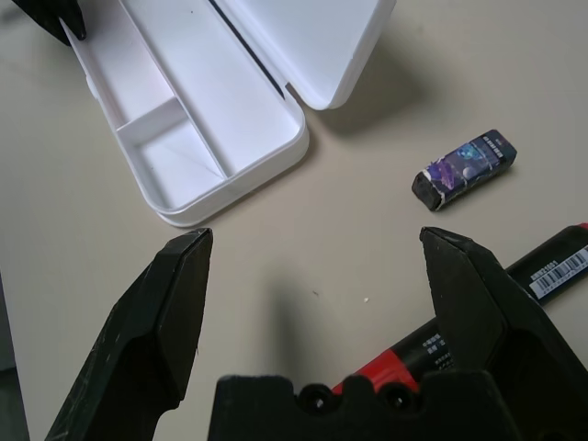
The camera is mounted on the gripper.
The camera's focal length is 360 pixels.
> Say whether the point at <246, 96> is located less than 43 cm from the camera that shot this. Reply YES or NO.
YES
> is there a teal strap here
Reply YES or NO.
NO
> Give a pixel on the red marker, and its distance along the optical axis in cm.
<549, 263>, 14 cm
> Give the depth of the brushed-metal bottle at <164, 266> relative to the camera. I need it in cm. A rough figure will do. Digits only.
Not in the image
